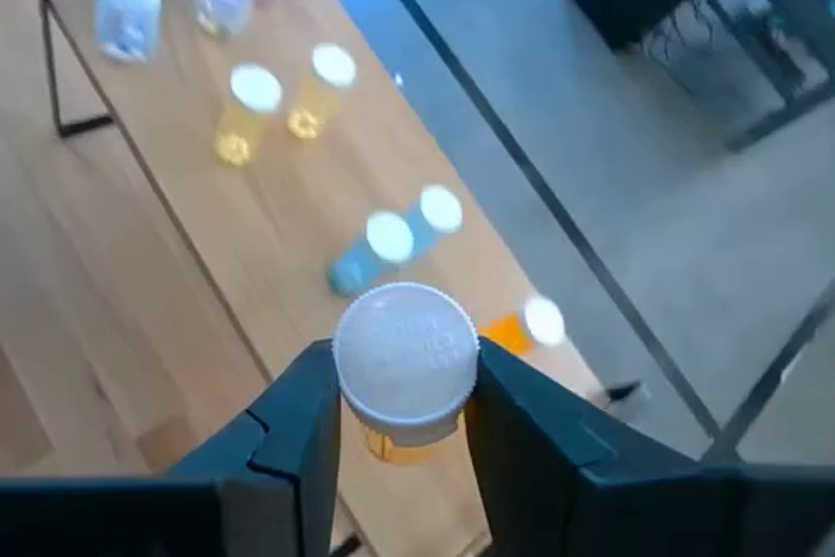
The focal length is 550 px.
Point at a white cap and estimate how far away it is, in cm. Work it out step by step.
Pixel: (406, 335)
Edges: (374, 428), (434, 289)
Span in the image = sqrt((434 - 374)^2 + (428 - 289)^2) = 151 px
True span: about 2.6 cm
Distance = focal length * true span / span in the image = 550 * 2.6 / 151 = 9.5 cm
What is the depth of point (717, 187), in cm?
240.4
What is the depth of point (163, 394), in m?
0.401
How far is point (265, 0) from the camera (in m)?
0.388
